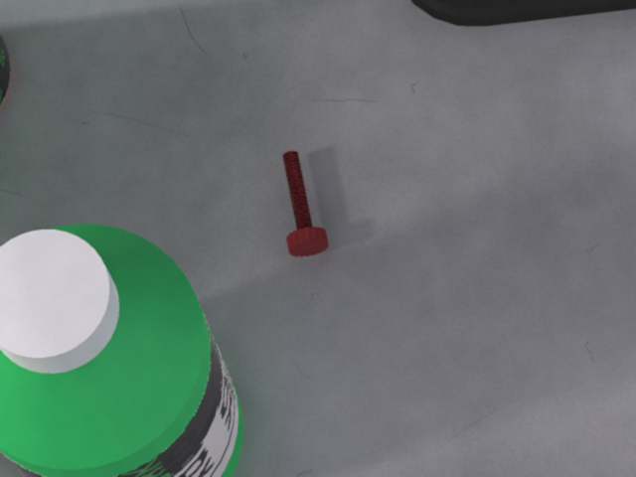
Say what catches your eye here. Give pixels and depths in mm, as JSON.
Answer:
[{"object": "bolt", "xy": [305, 232], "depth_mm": 534}]

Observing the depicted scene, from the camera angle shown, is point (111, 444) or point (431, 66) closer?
point (111, 444)

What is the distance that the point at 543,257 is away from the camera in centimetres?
53.9

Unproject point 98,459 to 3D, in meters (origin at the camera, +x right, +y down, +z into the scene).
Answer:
(-0.052, 0.052, 0.430)

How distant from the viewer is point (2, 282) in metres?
0.405

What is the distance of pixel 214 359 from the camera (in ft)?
1.504

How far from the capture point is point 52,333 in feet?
1.315

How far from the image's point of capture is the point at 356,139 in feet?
1.821

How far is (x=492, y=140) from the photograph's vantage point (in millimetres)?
552

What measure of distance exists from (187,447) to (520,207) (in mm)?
141

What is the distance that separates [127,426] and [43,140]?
0.521 ft

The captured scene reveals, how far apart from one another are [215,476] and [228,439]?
1.2cm

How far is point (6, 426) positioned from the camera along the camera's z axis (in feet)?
1.409

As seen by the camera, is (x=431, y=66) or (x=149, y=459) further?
(x=431, y=66)

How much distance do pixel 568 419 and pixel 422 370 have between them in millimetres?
44

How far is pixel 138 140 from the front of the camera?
0.560 m

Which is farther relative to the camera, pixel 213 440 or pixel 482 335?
pixel 482 335

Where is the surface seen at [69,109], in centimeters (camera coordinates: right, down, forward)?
(-7.7, -4.0, 56.5)
